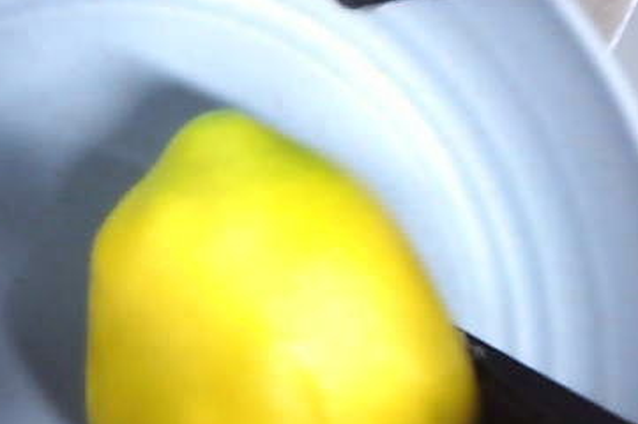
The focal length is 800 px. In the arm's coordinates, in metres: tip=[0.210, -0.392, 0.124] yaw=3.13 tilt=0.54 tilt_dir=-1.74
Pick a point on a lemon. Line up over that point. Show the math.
Lemon: pixel (269, 386)
Going straight down, the gripper lands at: (217, 384)
Offset right in the image ~ 0.003 m
Offset up in the image ~ 0.002 m
Image right, in the arm's axes = (cos(yaw), sin(yaw)) = (cos(3.13), sin(3.13)) = (-1.000, 0.012)
Image up, in the arm's axes = (-sin(yaw), cos(yaw)) = (-0.012, -1.000)
Move = offset right * image right + offset up * image up = 0.003 * (-1.000, 0.012) + 0.002 * (-0.012, -1.000) = (-0.003, -0.002) m
Goal = tip + move = (0.210, -0.392) + (-0.003, -0.002) = (0.207, -0.394) m
Distance to move = sqrt((-0.003)**2 + (-0.002)**2) = 0.004 m
Lined up before the move (within 0.02 m)? 0.004 < 0.02, so yes
